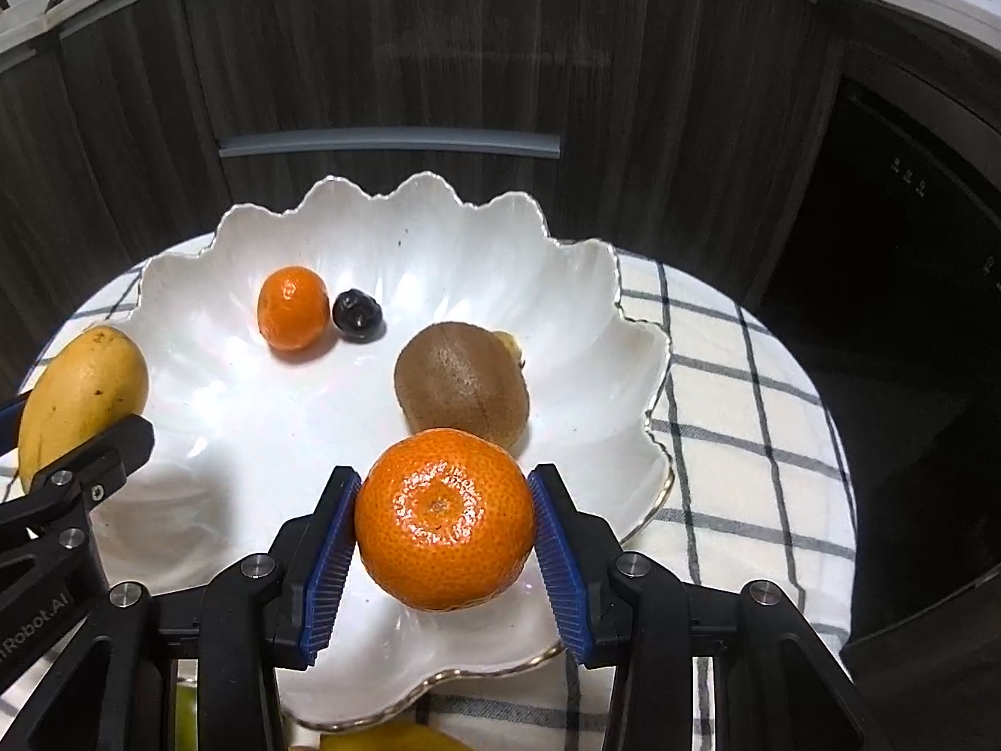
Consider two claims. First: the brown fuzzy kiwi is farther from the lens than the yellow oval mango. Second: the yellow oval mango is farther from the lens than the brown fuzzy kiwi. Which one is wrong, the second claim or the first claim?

The second claim

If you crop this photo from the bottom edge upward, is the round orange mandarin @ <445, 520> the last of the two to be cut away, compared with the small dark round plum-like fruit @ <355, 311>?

No

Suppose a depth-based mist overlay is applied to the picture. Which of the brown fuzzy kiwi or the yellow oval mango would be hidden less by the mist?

The yellow oval mango

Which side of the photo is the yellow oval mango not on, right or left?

Right

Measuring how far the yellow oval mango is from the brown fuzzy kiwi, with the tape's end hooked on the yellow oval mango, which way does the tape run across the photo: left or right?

Right

